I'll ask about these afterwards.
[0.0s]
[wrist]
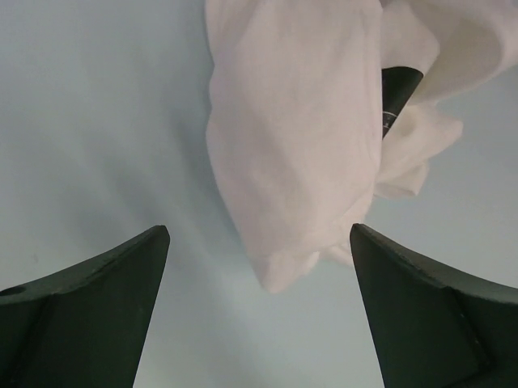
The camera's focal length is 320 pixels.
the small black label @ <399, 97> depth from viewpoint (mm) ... 223
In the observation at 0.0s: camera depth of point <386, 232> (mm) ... 307
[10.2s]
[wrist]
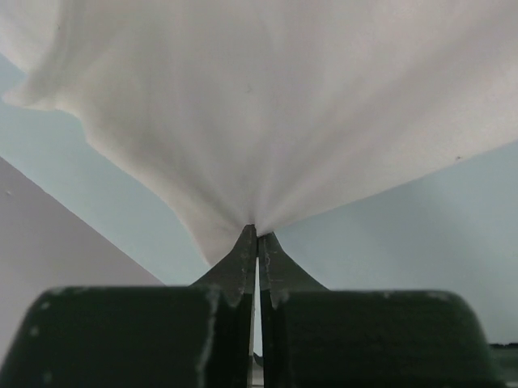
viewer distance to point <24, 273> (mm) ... 261
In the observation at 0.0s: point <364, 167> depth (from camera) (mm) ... 198
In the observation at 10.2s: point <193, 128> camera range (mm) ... 138
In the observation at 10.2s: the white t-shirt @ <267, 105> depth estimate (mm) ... 119
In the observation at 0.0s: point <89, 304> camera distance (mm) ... 82
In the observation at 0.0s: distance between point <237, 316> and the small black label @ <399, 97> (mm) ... 233
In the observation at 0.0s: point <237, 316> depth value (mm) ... 298
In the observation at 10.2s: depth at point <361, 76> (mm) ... 102
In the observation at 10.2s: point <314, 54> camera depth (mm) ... 102
